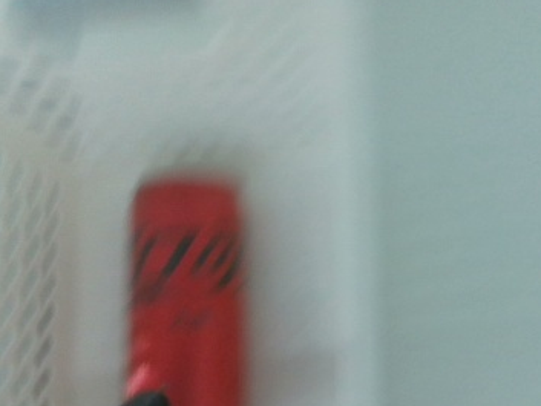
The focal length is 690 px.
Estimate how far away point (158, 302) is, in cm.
28.7
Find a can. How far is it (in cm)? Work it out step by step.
Position in the image: (190, 342)
Opposite edges: (128, 330), (245, 332)
Size in pixels = √((245 − 128)² + (332 − 330)²) = 117 px
True size ≈ 4.8 cm
Depth = focal length × true size ÷ size in pixels = 690 × 4.8 ÷ 117 = 28.3 cm
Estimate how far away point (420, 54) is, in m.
0.404
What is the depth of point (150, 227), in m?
0.294
